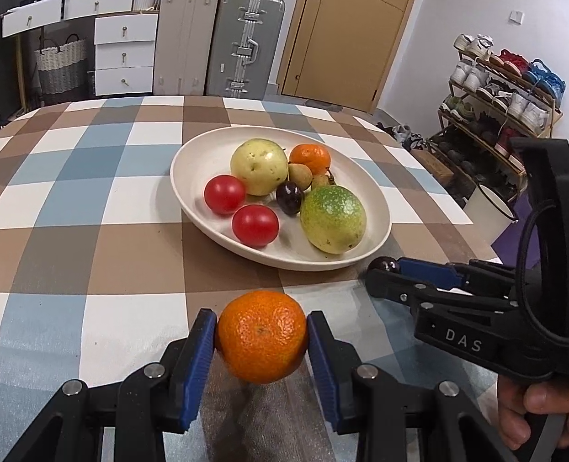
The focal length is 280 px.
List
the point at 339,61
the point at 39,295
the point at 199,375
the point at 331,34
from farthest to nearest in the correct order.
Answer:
the point at 339,61, the point at 331,34, the point at 39,295, the point at 199,375

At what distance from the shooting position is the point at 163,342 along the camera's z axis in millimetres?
138

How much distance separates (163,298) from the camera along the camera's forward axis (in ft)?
0.520

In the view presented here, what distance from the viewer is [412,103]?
1943mm

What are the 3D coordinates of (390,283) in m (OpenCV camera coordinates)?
(0.073, 0.035, 0.181)

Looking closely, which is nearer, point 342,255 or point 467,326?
point 467,326

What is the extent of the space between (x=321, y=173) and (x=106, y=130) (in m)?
0.267

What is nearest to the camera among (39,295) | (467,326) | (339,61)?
(467,326)

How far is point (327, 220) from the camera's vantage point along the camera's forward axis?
19.0 cm

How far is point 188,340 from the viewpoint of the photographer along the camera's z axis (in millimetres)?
90

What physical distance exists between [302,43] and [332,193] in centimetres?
207.7

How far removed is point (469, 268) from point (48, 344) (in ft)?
0.954

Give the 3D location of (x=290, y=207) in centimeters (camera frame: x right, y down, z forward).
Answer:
(0.5, -2.0, 23.2)

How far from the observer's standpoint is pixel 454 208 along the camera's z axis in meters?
0.366

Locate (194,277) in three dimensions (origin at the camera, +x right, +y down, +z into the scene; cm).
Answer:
(-5.9, 3.0, 17.6)

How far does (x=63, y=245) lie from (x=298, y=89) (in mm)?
2207

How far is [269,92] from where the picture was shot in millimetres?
1979

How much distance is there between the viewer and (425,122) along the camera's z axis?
1.841 m

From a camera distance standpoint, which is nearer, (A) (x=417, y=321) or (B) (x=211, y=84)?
(A) (x=417, y=321)

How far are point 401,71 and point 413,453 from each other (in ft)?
8.494

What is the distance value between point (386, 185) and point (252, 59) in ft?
4.392

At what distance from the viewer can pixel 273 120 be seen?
1.311 feet

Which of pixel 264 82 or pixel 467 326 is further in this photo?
pixel 264 82
